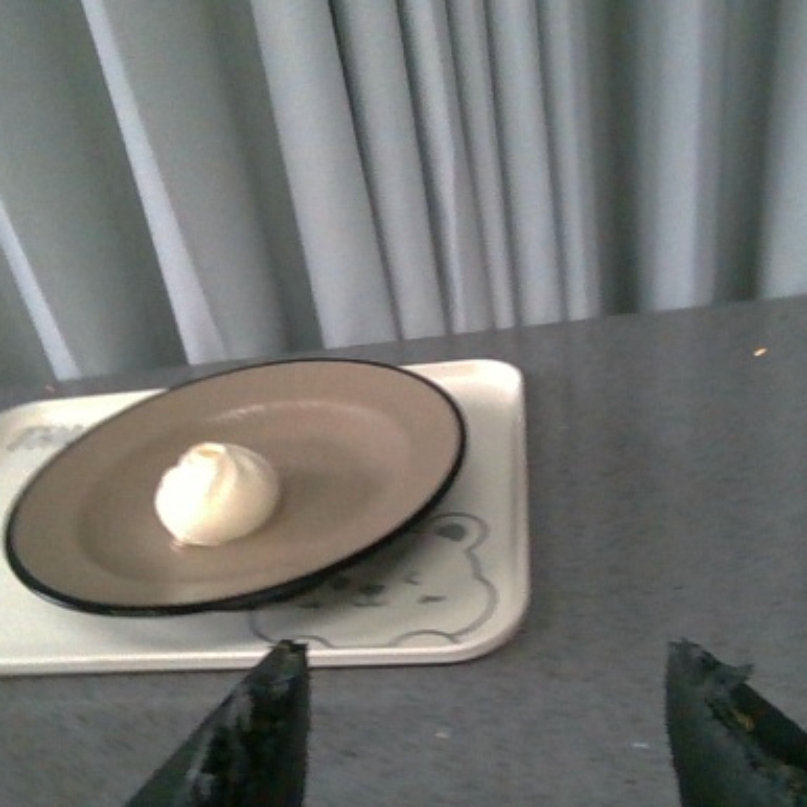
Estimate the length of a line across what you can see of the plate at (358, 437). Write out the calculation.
Actual size ~ 22.0 cm
Opposite edges: (5, 551), (466, 429)
Size in the image = sqrt((466 - 5)**2 + (551 - 429)**2) = 477 px
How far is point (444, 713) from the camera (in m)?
0.320
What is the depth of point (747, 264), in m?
0.625
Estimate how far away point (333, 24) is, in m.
0.523
